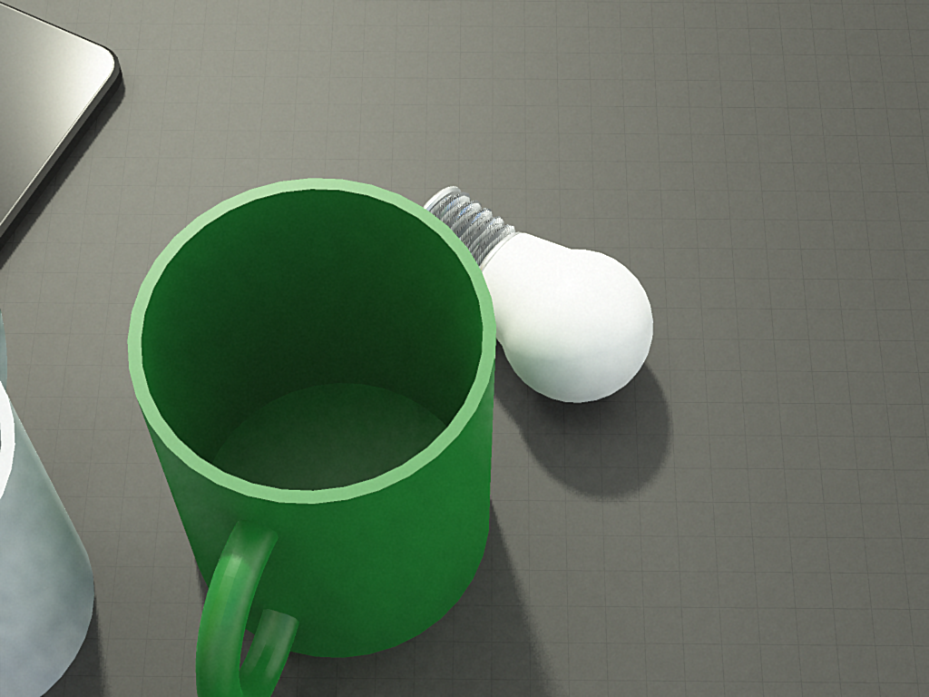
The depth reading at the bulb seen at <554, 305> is 19 in.
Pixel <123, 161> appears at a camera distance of 22 in.
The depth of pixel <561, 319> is 19 in.
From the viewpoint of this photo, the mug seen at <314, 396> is 20 in away.
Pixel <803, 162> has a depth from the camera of 22 in.
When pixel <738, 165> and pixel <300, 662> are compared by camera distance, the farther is pixel <738, 165>.
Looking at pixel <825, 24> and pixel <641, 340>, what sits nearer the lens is pixel <641, 340>.
